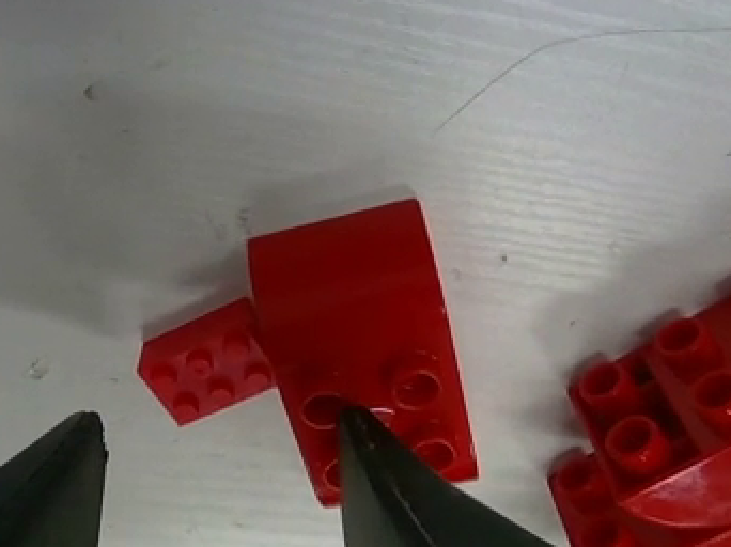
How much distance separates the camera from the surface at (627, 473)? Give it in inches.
6.1
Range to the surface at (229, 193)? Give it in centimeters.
14.9
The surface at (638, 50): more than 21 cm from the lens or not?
No.
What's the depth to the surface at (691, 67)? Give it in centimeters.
14.6
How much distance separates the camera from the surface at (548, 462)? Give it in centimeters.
18.9
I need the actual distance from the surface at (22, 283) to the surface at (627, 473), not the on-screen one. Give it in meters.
0.116
